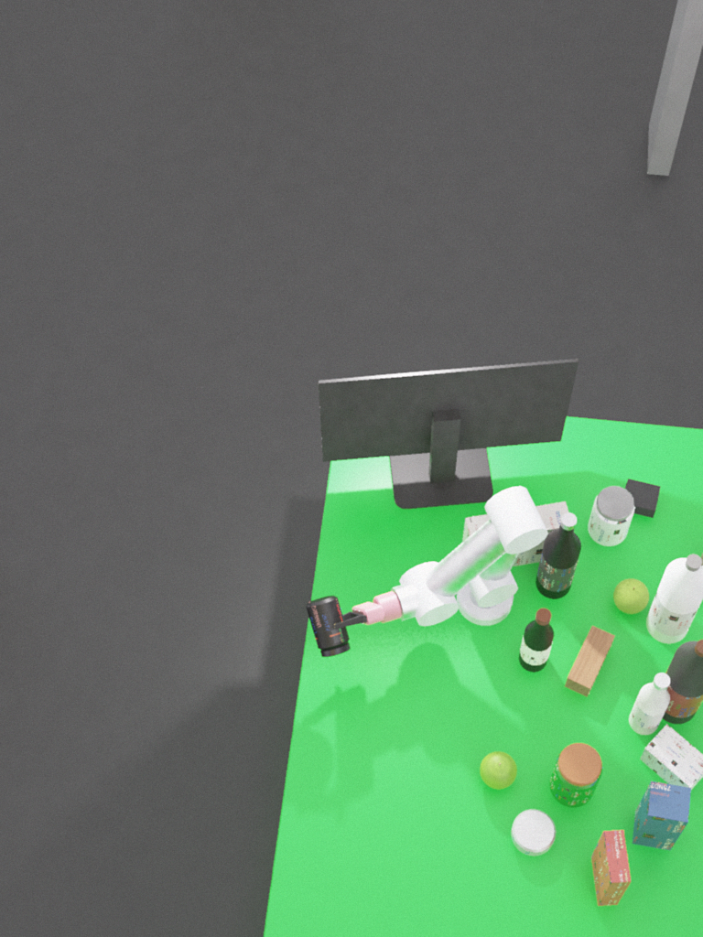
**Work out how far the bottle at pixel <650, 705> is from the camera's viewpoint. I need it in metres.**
3.01 m

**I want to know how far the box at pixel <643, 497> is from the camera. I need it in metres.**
3.36 m

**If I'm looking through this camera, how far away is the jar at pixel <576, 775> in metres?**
2.95 m

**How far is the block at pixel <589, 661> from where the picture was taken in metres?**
3.17 m

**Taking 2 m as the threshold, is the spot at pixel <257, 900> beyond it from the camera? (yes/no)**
yes

